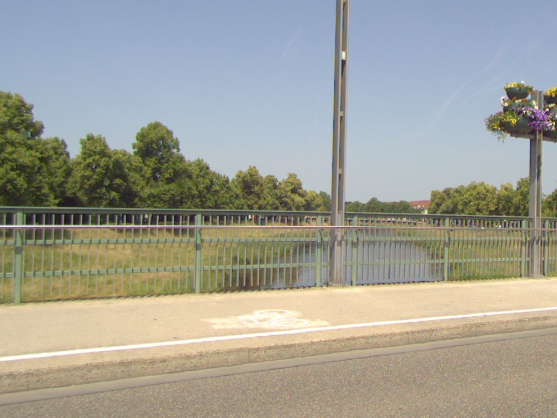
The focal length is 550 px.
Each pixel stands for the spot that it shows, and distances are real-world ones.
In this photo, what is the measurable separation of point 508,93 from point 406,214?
3.54 meters

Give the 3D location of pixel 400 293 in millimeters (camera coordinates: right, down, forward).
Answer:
(1999, 1330, 8766)

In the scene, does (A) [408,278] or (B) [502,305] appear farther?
(A) [408,278]

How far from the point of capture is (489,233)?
36.5ft

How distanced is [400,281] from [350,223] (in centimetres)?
162

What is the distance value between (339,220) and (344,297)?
176 centimetres

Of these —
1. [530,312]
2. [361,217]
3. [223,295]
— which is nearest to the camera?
[530,312]

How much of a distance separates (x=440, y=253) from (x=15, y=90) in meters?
70.7

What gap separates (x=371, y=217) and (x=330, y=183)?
1066 millimetres

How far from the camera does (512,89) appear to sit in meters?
11.3

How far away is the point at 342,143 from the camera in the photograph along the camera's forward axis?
390 inches

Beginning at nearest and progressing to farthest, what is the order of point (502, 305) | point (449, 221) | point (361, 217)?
point (502, 305), point (361, 217), point (449, 221)

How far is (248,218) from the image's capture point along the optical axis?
9.09 meters

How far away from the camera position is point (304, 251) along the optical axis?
933 cm

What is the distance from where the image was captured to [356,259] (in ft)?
32.6

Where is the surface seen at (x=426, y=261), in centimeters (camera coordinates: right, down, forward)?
(292, 100, 1052)

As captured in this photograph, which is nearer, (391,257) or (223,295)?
(223,295)

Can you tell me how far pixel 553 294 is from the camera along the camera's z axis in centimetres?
873

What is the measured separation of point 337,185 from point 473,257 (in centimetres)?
353

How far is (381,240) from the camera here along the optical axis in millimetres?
10134

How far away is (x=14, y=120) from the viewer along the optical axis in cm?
6926

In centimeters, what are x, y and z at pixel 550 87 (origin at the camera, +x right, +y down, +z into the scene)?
(607, -260, 1160)
